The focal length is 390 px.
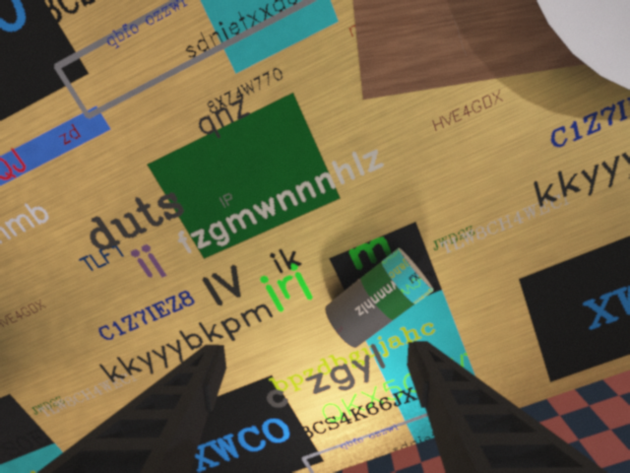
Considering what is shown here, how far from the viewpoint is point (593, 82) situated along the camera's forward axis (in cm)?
22.2

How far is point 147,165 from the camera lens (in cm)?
23.5

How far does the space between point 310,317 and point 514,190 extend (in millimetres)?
155

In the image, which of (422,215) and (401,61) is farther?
(422,215)

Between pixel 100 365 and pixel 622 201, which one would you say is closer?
pixel 622 201

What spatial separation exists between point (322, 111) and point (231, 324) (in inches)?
6.08

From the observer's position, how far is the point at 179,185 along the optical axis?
239mm

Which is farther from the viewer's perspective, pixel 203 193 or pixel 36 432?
pixel 36 432

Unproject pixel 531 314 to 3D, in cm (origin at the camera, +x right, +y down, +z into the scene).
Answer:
(15.1, 5.5, 27.3)

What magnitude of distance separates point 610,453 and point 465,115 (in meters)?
0.46

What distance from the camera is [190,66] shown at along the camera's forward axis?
0.22 meters

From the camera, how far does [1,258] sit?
25.4 cm

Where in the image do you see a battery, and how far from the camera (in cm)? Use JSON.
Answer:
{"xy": [377, 299], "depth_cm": 23.2}

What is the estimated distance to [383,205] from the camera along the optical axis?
24.5 cm

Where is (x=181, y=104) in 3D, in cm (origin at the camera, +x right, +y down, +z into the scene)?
(-7.6, -7.5, 22.3)

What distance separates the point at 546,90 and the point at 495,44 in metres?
0.04

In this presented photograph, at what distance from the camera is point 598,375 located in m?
0.29

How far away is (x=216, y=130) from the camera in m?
0.23
